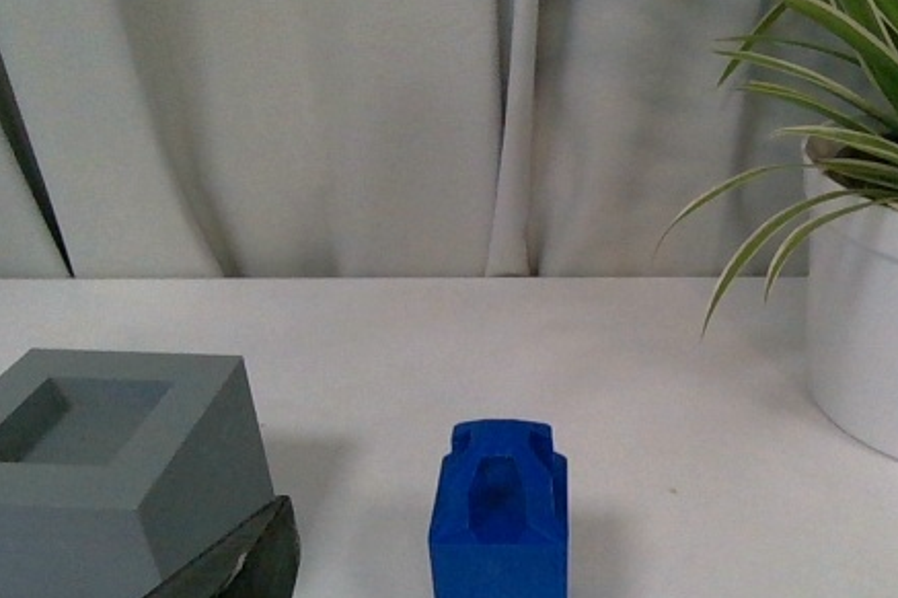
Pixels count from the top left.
[request] Fingertips: closer than 30 centimetres to the handle located at column 498, row 473? True or false?
[reply] true
